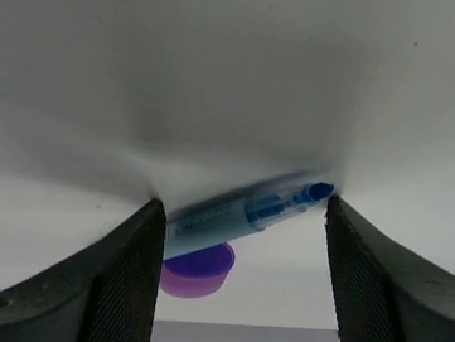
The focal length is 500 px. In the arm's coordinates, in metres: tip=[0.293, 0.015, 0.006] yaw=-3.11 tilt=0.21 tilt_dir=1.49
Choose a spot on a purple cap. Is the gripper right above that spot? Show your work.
Purple cap: pixel (197, 274)
Where the gripper would land: (242, 206)
Offset right in the picture ≈ -0.016 m
Offset up in the picture ≈ -0.030 m
Picture right, in the arm's axes = (cos(yaw), sin(yaw)) = (cos(-3.11), sin(-3.11)) = (-1.000, -0.032)
Picture up, in the arm's axes = (-sin(yaw), cos(yaw)) = (0.032, -1.000)
Move = offset right × picture right + offset up × picture up = -0.016 × (-1.000, -0.032) + (-0.030) × (0.032, -1.000) = (0.015, 0.031) m
Goal = tip + move = (0.293, 0.015) + (0.015, 0.031) = (0.308, 0.046) m
Length of the move = √(0.015² + 0.031²) = 0.034 m
Lined up (within 0.02 m)? 0.034 ≥ 0.02, so no
